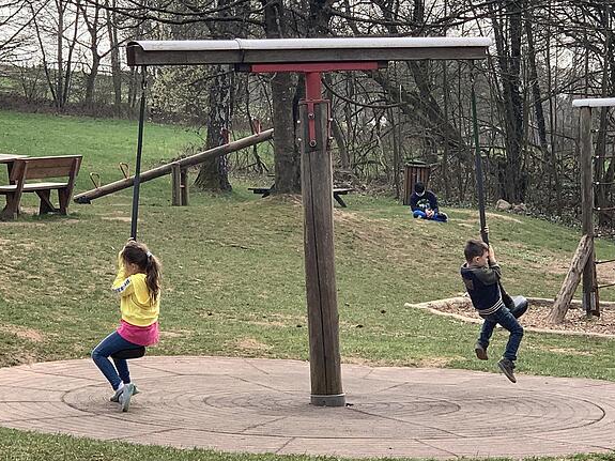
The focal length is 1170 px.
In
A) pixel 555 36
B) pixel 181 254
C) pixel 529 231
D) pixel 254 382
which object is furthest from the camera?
pixel 555 36

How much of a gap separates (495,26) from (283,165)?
10409 mm

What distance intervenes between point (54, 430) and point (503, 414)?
3.21 meters

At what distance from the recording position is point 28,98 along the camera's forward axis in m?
45.9

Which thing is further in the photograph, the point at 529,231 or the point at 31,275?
the point at 529,231

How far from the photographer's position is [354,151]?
3494 cm

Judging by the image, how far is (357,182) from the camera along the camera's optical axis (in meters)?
33.8

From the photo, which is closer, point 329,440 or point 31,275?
point 329,440

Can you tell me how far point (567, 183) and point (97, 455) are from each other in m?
26.7

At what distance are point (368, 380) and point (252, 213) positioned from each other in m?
11.8

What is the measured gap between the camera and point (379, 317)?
49.8ft

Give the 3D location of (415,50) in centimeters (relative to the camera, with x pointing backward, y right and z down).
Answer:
(-884, 81, -135)

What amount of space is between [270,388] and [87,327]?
3629 millimetres

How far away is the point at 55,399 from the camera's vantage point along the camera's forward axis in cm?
864

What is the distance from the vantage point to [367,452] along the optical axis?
6927 millimetres

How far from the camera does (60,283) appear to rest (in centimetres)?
1462

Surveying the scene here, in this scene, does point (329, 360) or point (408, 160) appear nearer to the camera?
point (329, 360)

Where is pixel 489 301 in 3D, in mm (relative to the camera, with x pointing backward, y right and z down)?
(-9595, 1483, 576)

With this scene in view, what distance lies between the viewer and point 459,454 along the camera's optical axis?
693cm

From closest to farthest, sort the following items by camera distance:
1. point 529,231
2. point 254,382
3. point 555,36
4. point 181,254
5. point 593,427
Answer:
point 593,427 < point 254,382 < point 181,254 < point 529,231 < point 555,36

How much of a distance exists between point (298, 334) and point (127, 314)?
5127 mm

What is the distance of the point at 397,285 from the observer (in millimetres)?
18283

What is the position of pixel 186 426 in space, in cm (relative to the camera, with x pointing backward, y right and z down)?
(-764, -79, 128)
